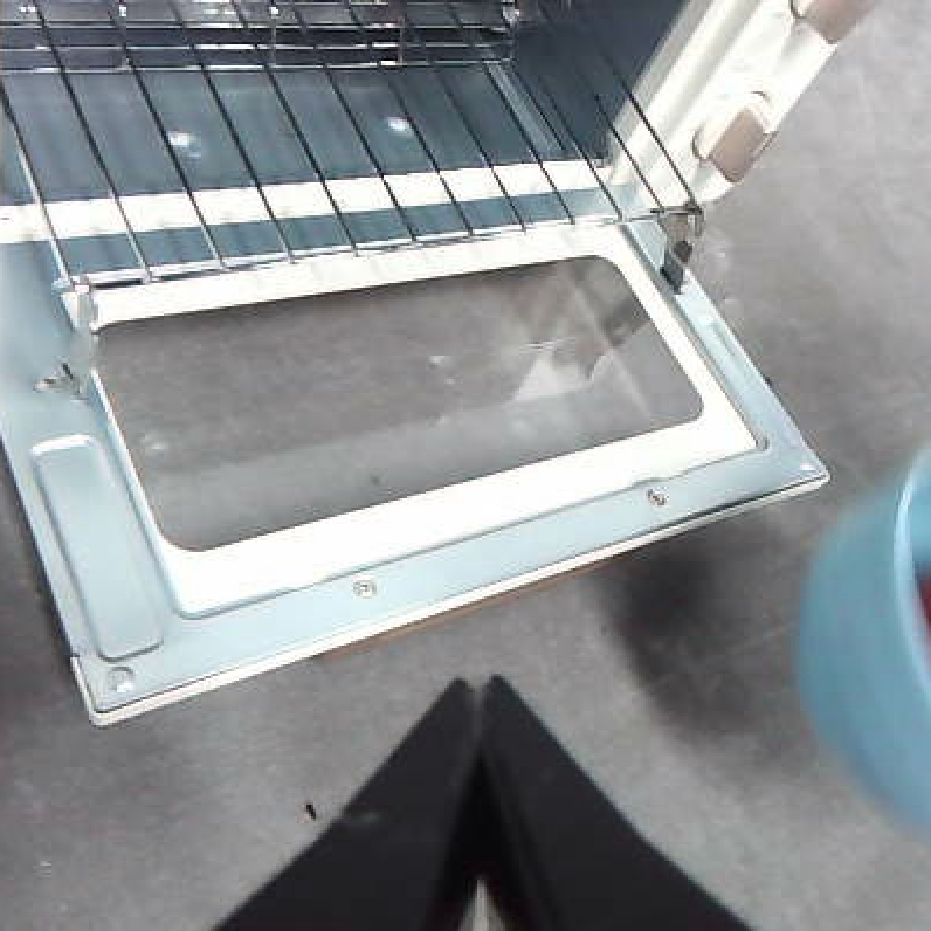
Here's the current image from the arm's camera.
Is the bowl located at (887, 681) left or right of the robot hand?
right
From the fingertips, how far forward (along the gripper axis) is the bowl located at (887, 681) (mm)? Number only.
154
